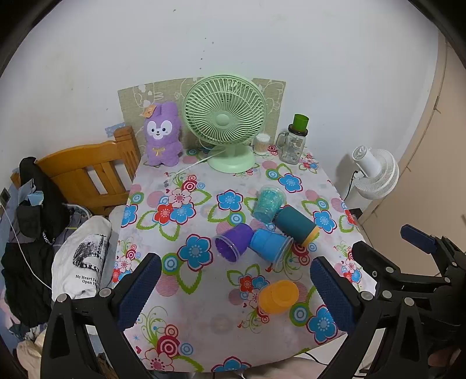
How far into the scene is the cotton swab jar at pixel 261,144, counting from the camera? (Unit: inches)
That's 25.1 in.

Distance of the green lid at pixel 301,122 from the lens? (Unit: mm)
Roughly 527 mm from the viewpoint.

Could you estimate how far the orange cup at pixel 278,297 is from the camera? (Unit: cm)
It's 27.8 cm away.

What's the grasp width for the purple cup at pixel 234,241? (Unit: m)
I'd say 0.059 m.

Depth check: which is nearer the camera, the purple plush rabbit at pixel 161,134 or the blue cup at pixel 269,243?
It looks like the blue cup is nearer.

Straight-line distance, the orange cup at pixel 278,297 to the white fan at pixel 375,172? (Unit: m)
Best guess: 0.798 m.

